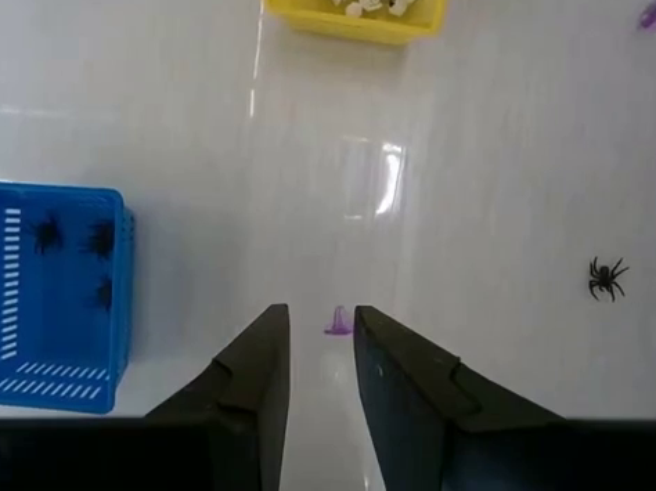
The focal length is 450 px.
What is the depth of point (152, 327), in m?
0.35
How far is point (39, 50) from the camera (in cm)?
34.5
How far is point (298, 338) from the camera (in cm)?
34.9
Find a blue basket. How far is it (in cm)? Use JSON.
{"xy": [43, 322], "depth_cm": 35.4}
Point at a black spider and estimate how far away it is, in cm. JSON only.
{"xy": [101, 241], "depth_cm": 34.6}
